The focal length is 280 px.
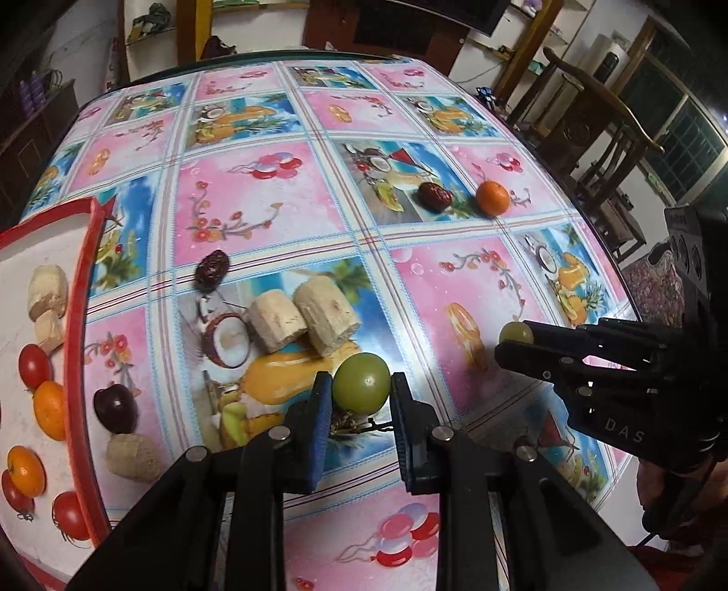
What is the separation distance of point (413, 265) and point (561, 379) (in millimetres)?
124

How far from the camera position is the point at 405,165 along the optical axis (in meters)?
0.249

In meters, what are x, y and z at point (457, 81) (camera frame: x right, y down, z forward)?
(0.682, -1.619, 1.429)

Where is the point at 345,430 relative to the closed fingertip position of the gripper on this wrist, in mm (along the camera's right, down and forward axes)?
(-8, 29, 7)

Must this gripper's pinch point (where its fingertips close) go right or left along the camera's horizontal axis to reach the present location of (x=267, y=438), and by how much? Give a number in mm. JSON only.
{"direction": "left", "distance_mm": 27}

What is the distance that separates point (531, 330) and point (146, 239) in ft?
0.907

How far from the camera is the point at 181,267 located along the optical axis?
0.155 m

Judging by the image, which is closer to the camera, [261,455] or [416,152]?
[261,455]

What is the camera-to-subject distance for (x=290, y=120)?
248 millimetres

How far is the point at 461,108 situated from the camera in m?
0.343

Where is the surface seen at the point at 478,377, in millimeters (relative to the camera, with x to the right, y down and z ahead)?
(78, 46, 170)

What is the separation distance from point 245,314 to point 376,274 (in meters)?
0.088

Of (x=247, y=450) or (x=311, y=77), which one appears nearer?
(x=247, y=450)

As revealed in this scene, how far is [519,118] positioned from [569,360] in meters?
0.868

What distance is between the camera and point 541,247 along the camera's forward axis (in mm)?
248

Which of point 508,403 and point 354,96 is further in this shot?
point 354,96

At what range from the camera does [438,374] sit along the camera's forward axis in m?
0.165

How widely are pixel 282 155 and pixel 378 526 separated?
28.6cm

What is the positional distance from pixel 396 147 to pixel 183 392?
0.951 ft

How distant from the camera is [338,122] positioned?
26.2 centimetres

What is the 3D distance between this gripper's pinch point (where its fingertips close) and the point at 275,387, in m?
0.047

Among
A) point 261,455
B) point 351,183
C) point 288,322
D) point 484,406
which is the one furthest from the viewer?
point 351,183

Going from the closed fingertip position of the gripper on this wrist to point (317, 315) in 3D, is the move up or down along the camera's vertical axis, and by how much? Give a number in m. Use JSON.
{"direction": "up", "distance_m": 0.031}

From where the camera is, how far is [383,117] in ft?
0.957

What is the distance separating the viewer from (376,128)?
0.896 feet

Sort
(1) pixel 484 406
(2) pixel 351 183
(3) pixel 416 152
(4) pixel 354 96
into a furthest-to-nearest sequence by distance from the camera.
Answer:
(4) pixel 354 96 > (3) pixel 416 152 > (2) pixel 351 183 > (1) pixel 484 406

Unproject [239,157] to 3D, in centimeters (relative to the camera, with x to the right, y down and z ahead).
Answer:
(-10.9, -13.4, 20.8)
